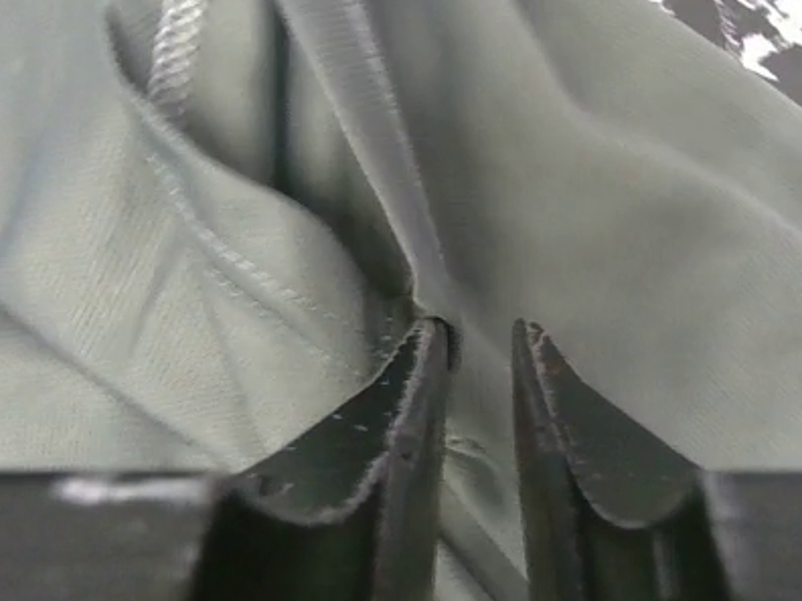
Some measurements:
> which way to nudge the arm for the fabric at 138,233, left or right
left
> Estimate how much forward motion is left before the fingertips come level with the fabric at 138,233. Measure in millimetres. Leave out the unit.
29
